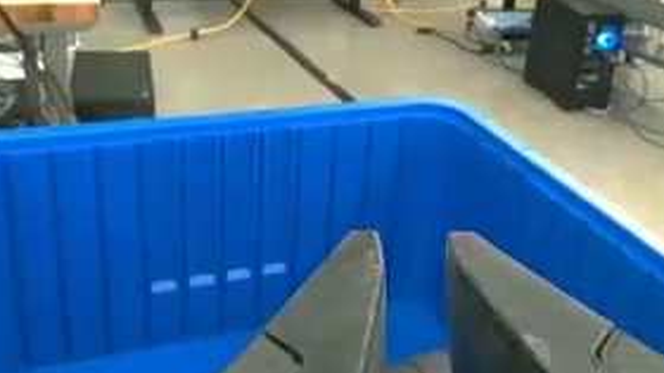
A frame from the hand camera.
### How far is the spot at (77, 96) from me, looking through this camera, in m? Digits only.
2.147

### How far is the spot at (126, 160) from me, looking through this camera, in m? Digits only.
0.595

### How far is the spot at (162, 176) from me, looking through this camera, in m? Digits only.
0.611

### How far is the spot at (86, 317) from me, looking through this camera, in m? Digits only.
0.634

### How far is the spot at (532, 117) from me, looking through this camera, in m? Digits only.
3.547

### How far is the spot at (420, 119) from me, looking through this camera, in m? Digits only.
0.672

